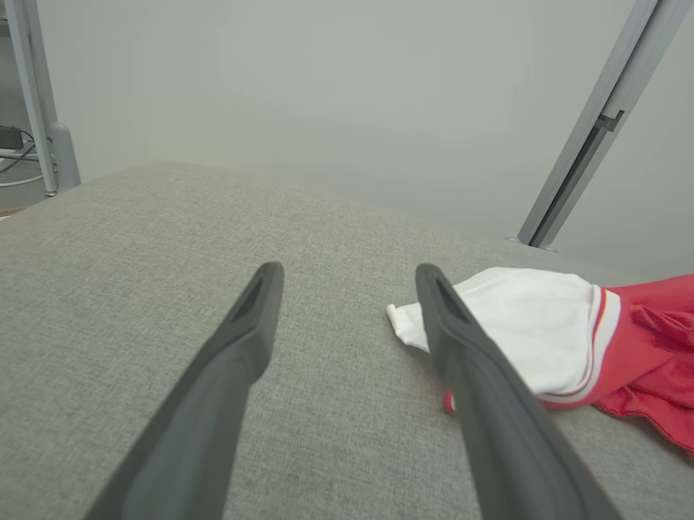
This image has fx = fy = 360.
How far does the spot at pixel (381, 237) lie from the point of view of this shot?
Roughly 0.339 metres
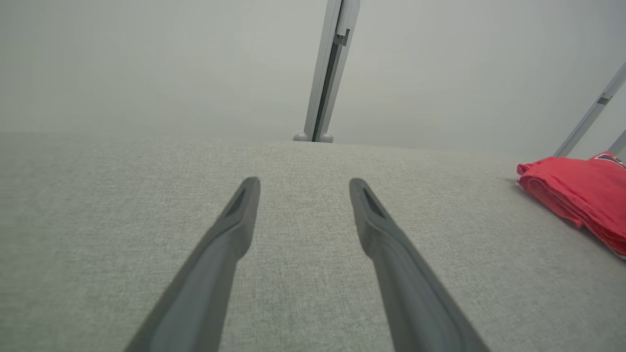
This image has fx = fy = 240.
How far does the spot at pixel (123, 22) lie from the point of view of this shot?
Roughly 0.437 metres
